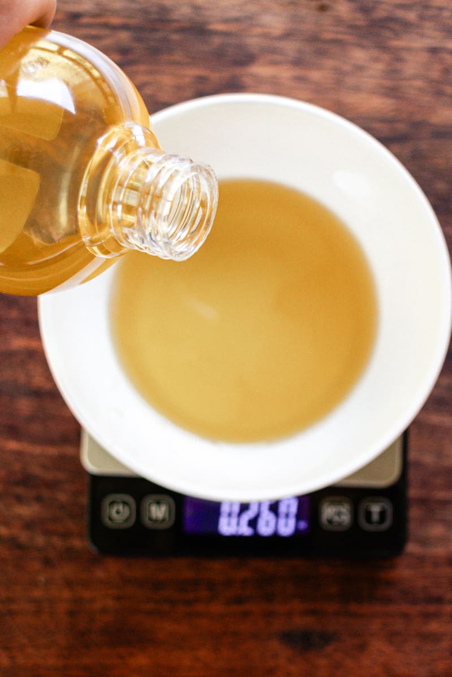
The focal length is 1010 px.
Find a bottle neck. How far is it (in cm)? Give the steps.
Pixel: (147, 199)
Opposite edges: (88, 170), (209, 229)
Span in pixels = √((209 − 88)² + (229 − 170)²) = 135 px
True span ≈ 3.2 cm
Distance from the camera = focal length × true span ÷ span in pixels = 1010 × 3.2 ÷ 135 = 23.9 cm
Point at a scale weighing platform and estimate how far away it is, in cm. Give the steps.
Pixel: (251, 522)
Opposite edges: (88, 514), (406, 514)
Span in pixels = 406 − 88 = 318 px
True span ≈ 9.6 cm
Distance from the camera = focal length × true span ÷ span in pixels = 1010 × 9.6 ÷ 318 = 30.5 cm
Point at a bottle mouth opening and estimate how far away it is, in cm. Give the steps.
Pixel: (177, 206)
Opposite edges: (170, 258), (183, 158)
Span in pixels = √((183 − 170)² + (258 − 158)²) = 101 px
True span ≈ 2.5 cm
Distance from the camera = focal length × true span ÷ span in pixels = 1010 × 2.5 ÷ 101 = 25.0 cm
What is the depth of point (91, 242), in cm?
24.3
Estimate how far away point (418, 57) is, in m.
0.308
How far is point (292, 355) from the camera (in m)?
0.333
